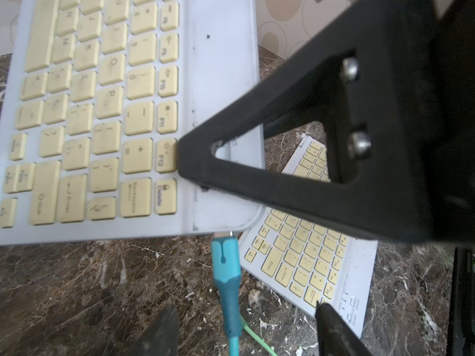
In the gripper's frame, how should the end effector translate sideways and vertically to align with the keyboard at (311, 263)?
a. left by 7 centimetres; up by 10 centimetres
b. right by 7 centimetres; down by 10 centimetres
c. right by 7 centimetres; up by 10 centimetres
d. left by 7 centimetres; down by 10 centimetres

b.

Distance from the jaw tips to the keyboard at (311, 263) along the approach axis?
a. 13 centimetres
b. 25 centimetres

a.

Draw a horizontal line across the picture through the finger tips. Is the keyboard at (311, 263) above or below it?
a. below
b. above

b.

